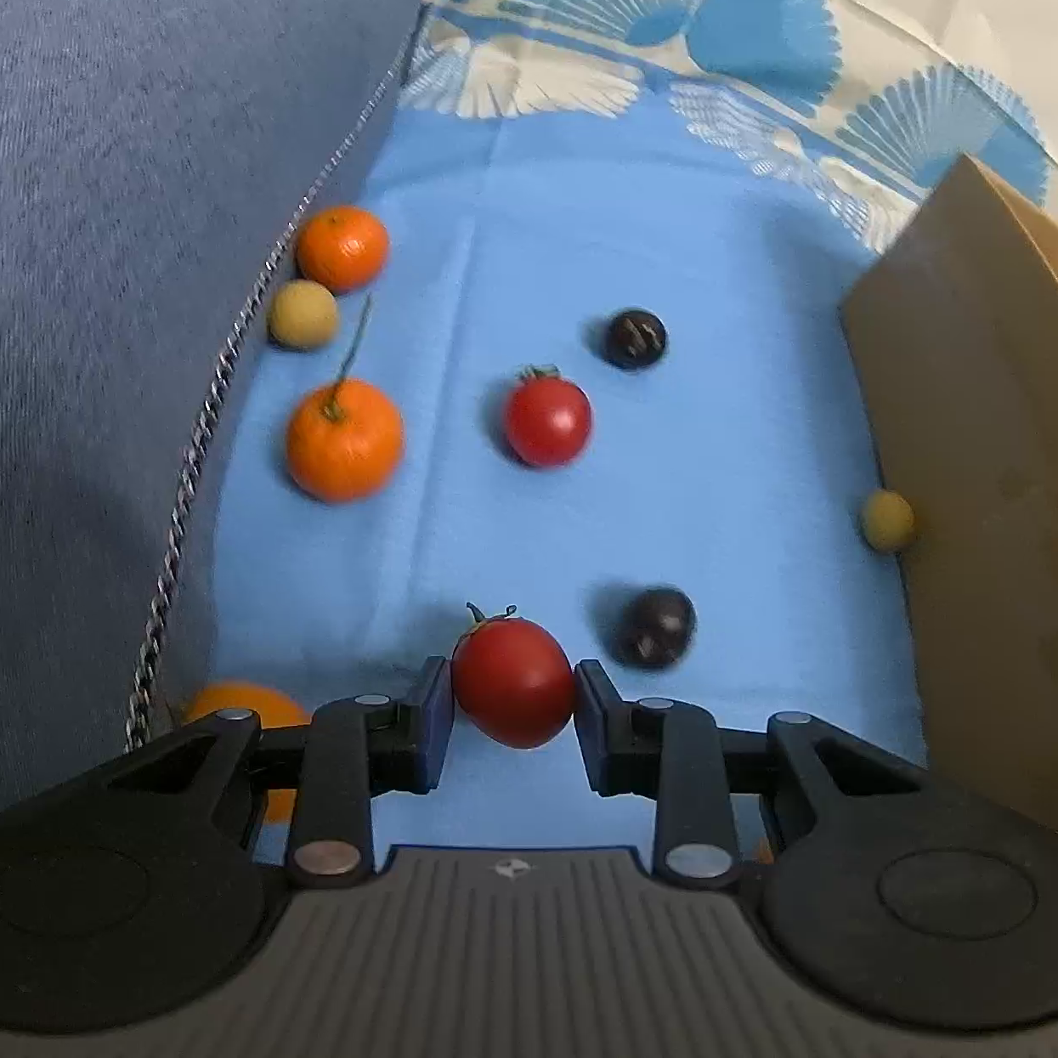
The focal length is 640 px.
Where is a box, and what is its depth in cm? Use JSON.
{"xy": [1045, 506], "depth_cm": 19.2}
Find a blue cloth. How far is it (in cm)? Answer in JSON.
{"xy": [619, 207], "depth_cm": 31.4}
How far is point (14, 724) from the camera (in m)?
0.078
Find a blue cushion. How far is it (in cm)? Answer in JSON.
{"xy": [25, 292], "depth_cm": 7.6}
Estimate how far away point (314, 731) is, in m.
0.089
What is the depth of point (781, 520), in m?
0.252
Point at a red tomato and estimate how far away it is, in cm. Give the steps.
Location: (513, 676)
Opposite edges: (494, 740), (531, 621)
Span in the image = √((531 − 494)² + (740 − 621)²) = 125 px
Physical span ≈ 3.0 cm
Depth = focal length × physical span ÷ span in the image = 640 × 3.0 ÷ 125 = 15.4 cm
